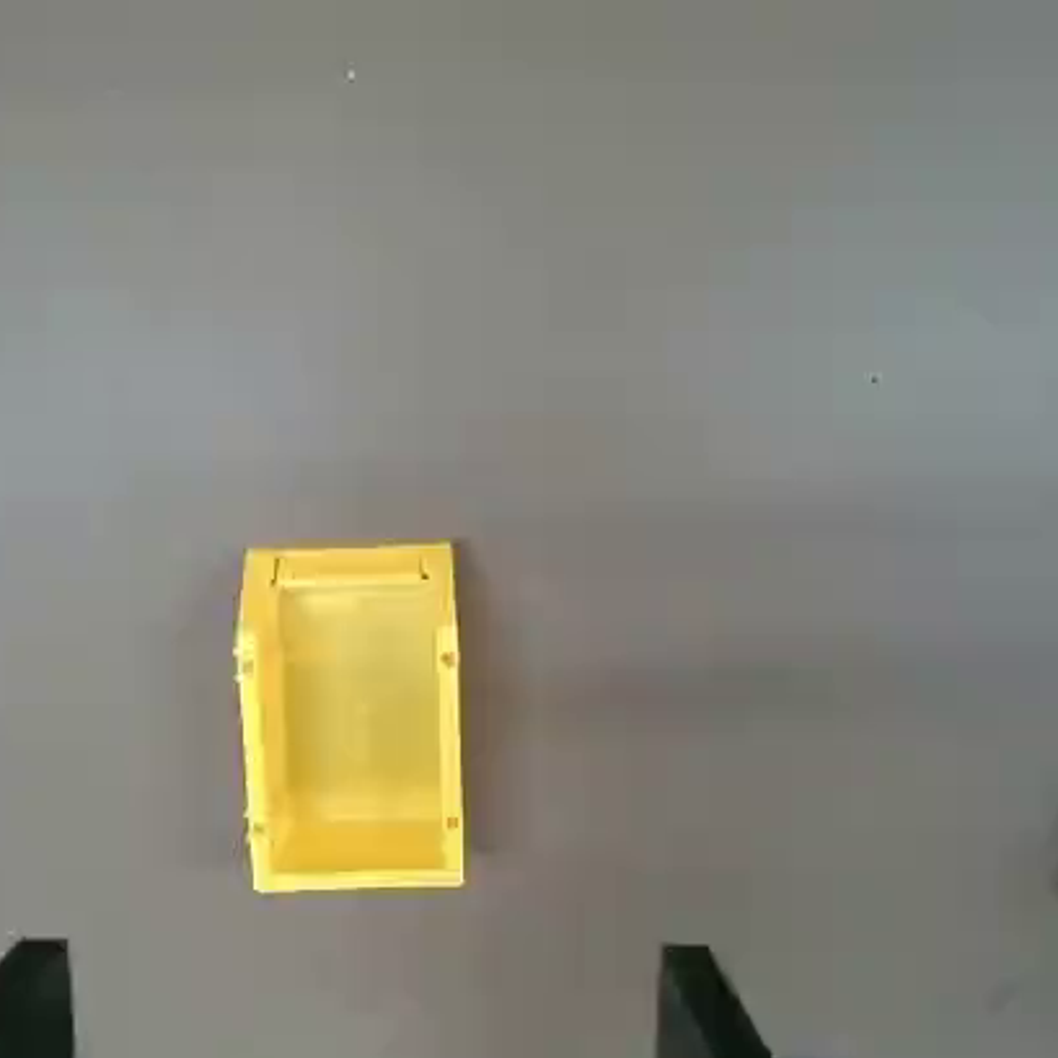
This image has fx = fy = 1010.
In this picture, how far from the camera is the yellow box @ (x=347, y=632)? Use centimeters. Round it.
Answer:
59
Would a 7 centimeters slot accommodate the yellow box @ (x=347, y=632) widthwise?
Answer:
no
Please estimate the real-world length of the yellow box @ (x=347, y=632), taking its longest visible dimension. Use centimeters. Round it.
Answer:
19
